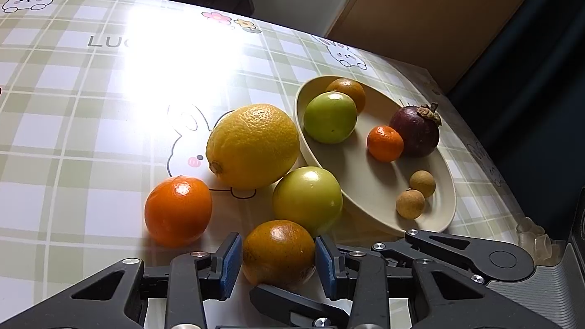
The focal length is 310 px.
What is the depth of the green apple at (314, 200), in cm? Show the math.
Real size ≈ 4.5 cm
Edge pixels: (278, 182), (340, 214)
Size in the image = sqrt((340 - 278)^2 + (214 - 182)^2) = 70 px
Distance = focal length * real size / size in the image = 310 * 4.5 / 70 = 19.9 cm
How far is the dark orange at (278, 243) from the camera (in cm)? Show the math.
Real size ≈ 3.4 cm
Edge pixels: (276, 286), (280, 219)
Size in the image = sqrt((280 - 276)^2 + (286 - 219)^2) = 67 px
Distance = focal length * real size / size in the image = 310 * 3.4 / 67 = 15.7 cm
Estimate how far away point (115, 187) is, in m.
0.18
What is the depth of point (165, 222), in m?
0.15
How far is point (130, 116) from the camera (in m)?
0.21
